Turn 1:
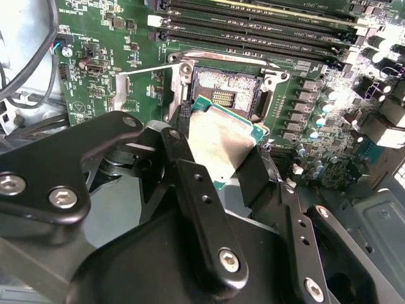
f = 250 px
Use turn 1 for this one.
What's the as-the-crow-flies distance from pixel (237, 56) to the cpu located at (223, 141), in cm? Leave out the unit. 9.1
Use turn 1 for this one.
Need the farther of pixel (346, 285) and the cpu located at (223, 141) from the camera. cpu located at (223, 141)
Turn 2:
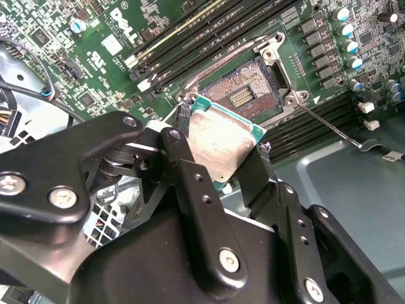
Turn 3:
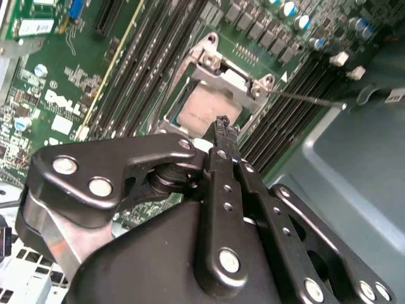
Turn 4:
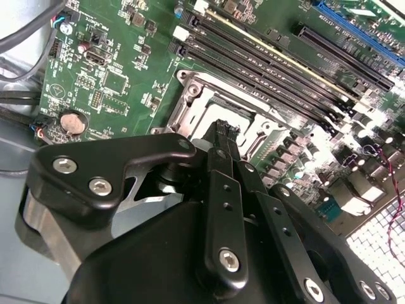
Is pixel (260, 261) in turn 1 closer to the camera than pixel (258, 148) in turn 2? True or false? true
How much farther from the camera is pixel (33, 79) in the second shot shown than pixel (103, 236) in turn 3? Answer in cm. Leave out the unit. 16.3
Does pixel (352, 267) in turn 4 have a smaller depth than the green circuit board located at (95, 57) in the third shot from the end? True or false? true
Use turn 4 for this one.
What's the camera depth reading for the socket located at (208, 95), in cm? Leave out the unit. 19.7
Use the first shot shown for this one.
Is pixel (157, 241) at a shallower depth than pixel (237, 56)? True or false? true
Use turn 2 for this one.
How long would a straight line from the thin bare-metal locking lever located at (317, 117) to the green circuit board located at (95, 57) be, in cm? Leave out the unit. 18.8
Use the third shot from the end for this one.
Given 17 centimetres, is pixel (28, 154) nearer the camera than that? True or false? true
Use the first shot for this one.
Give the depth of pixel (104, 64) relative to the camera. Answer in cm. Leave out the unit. 20.7
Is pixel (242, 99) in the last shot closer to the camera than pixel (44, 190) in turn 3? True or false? false
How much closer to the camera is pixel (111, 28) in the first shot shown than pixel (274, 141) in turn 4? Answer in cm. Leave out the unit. 3.5
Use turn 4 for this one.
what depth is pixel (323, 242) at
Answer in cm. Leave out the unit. 9.6
